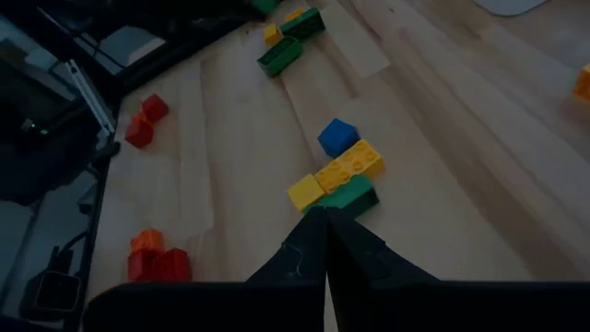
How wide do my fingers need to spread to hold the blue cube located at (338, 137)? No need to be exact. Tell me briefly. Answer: The width across the blue cube located at (338, 137) works out to 0.04 m.
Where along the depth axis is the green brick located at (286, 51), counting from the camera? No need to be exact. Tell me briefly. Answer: The green brick located at (286, 51) is at a depth of 0.44 m.
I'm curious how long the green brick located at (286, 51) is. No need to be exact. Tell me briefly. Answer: The longest measurement of the green brick located at (286, 51) is around 0.07 m.
